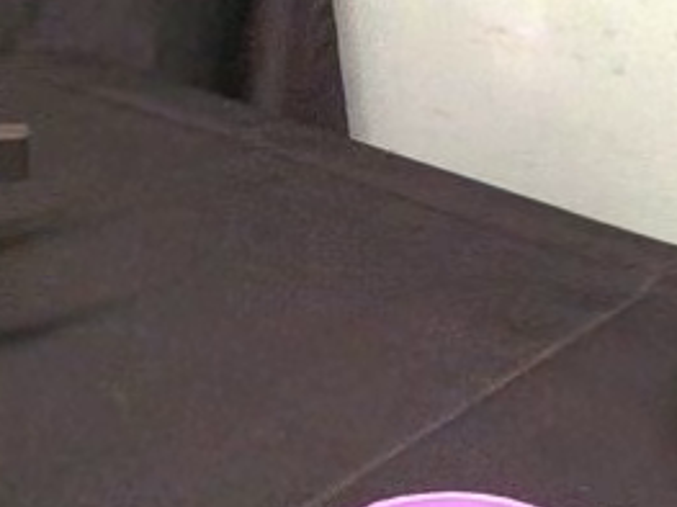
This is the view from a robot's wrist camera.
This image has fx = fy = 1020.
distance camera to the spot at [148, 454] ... 33 centimeters.
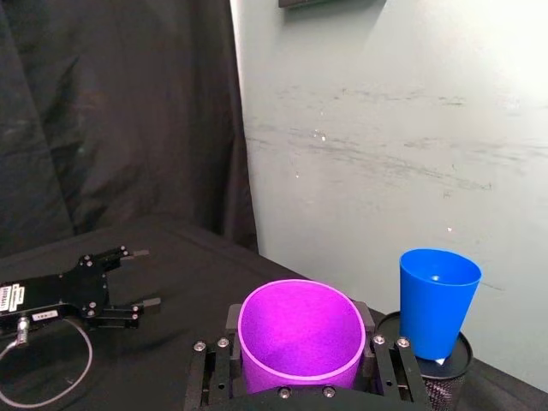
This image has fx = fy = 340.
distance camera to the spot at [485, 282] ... 63 centimeters.
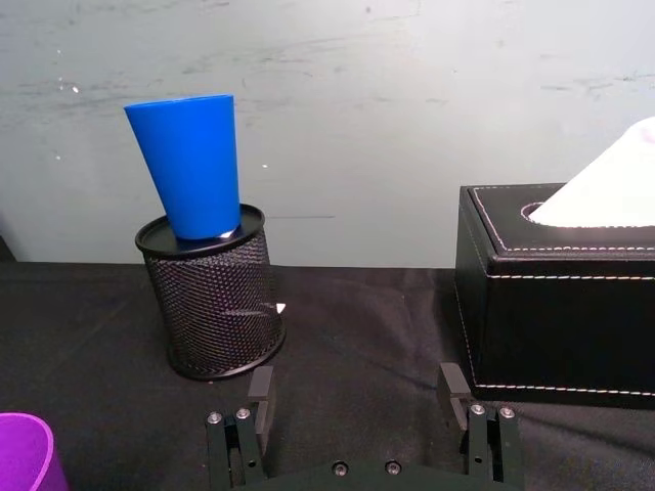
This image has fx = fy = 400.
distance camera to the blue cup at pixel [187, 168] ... 23 centimeters.
